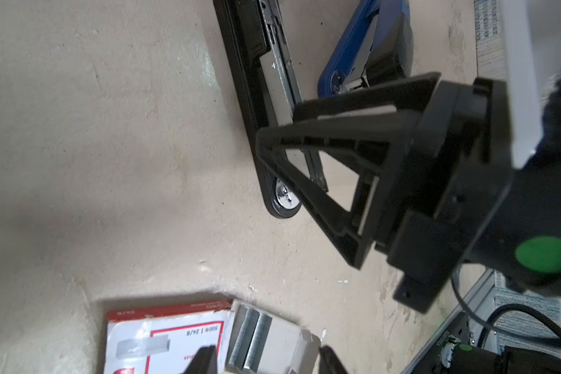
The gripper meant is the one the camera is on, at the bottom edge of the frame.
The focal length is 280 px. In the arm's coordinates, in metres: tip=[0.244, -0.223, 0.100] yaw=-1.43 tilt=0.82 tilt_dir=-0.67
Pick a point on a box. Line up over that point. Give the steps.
Box: pixel (164, 351)
Spot straight below the gripper: (179, 311)
Error right in the image ≈ -0.006 m
Error up in the image ≈ -0.019 m
Image right, in the arm's axes = (cos(yaw), sin(yaw)) = (cos(-1.43), sin(-1.43)) = (0.140, -0.990)
Image up, in the arm's axes = (-sin(yaw), cos(yaw)) = (0.990, 0.140)
Move = error right × image right + error up × image up = -0.006 × (0.140, -0.990) + (-0.019) × (0.990, 0.140) = (-0.020, 0.003) m
New position = tip + move = (0.244, -0.223) + (-0.020, 0.003) = (0.224, -0.220) m
Distance to move = √((-0.020)² + 0.003²) = 0.02022 m
Lined up before the move (within 0.02 m)? 0.02022 ≥ 0.02, so no
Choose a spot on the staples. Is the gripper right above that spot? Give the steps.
Staples: pixel (249, 341)
Spot straight below the gripper: (179, 311)
Error right in the image ≈ 0.053 m
Error up in the image ≈ -0.031 m
Image right, in the arm's axes = (cos(yaw), sin(yaw)) = (cos(-1.43), sin(-1.43)) = (0.140, -0.990)
Image up, in the arm's axes = (-sin(yaw), cos(yaw)) = (0.990, 0.140)
Move = error right × image right + error up × image up = 0.053 × (0.140, -0.990) + (-0.031) × (0.990, 0.140) = (-0.023, -0.057) m
New position = tip + move = (0.244, -0.223) + (-0.023, -0.057) = (0.221, -0.280) m
Distance to move = √((-0.023)² + (-0.057)²) = 0.061 m
Lined up (within 0.02 m)? 0.061 ≥ 0.02, so no
